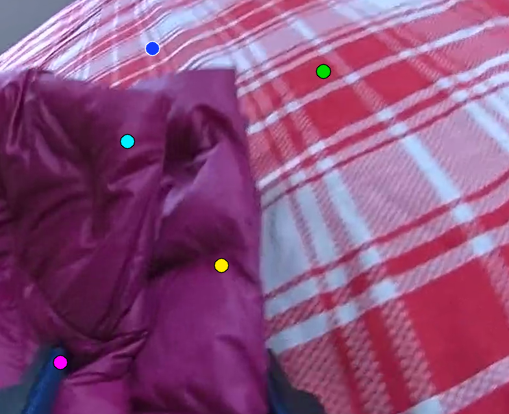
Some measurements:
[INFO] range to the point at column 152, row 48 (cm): 37.9
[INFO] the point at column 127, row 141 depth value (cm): 12.3
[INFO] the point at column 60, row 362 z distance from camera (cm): 10.1
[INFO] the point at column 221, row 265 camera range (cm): 11.7
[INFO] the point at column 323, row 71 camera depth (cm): 23.2
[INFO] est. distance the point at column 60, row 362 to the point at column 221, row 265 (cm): 5.6
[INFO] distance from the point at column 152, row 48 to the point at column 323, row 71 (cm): 21.9
